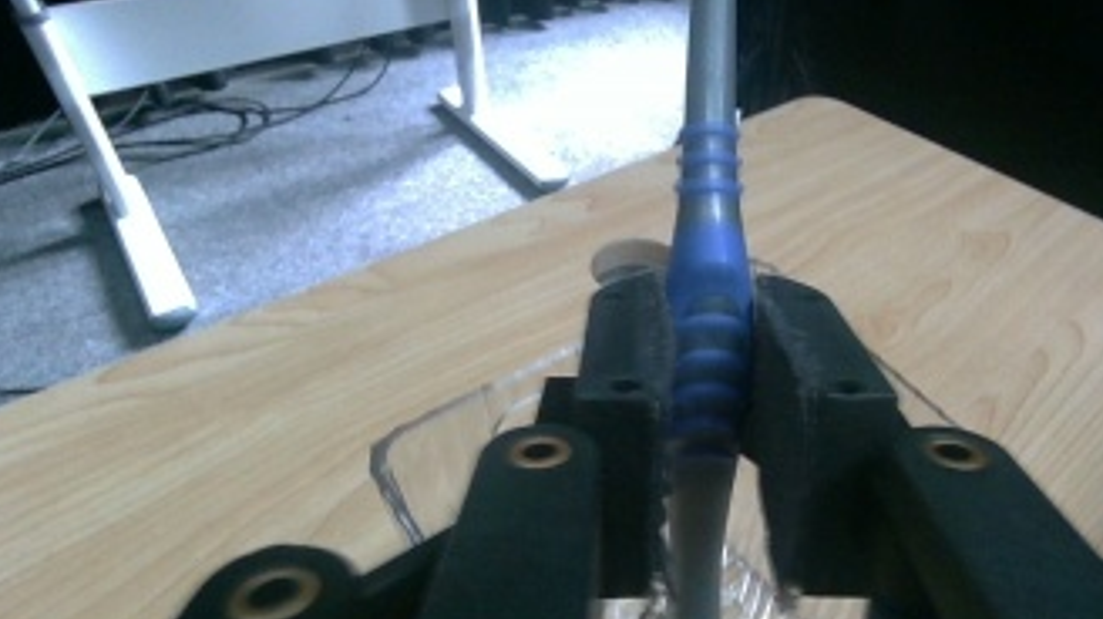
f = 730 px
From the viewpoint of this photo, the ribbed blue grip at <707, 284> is 10.2 centimetres away.
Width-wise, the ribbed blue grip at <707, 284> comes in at 1.2 centimetres.
